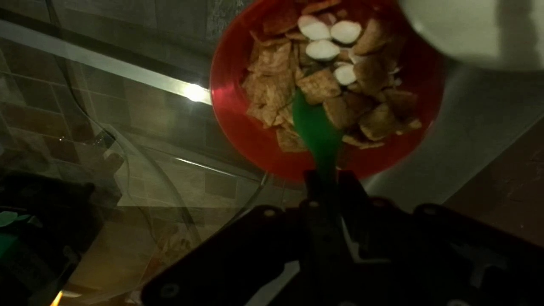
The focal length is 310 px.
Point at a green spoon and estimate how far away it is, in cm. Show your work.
Position in the image: (320, 135)
Opposite edges: (304, 142), (334, 127)
Apparent size = √((334 − 304)² + (142 − 127)²) = 34 px
Real size ≈ 1.9 cm
Depth = focal length × real size / apparent size = 310 × 1.9 / 34 = 17.3 cm
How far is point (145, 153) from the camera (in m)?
1.439
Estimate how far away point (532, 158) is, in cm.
27.5
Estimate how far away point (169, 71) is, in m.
0.245
